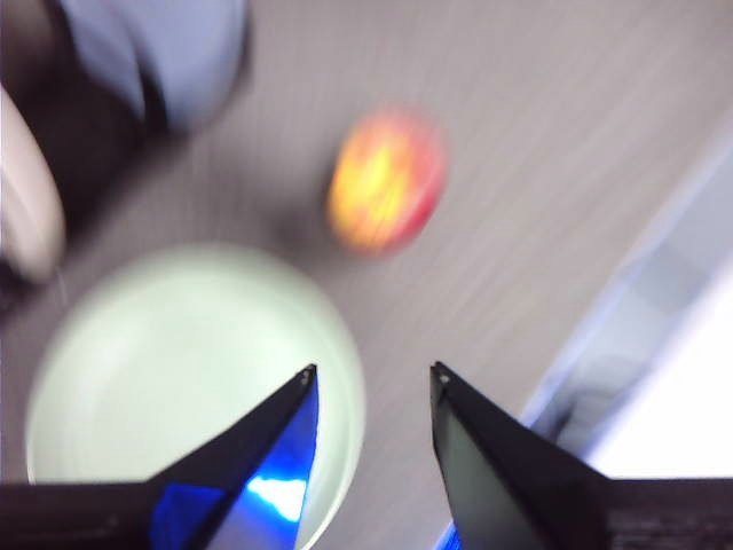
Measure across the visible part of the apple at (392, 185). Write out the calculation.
Actual size ≈ 6.7 cm
Edge pixels: (335, 166), (437, 200)
Size in the image = √((437 − 335)² + (200 − 166)²) = 108 px
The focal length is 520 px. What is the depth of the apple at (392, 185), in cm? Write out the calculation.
Distance = focal length × actual size / size in the image = 520 × 6.7 / 108 = 32.3 cm
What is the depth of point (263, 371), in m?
0.34
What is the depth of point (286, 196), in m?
0.37
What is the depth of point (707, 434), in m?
0.36
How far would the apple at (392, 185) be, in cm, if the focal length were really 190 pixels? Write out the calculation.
Distance = focal length × actual size / size in the image = 190 × 6.7 / 108 = 11.8 cm
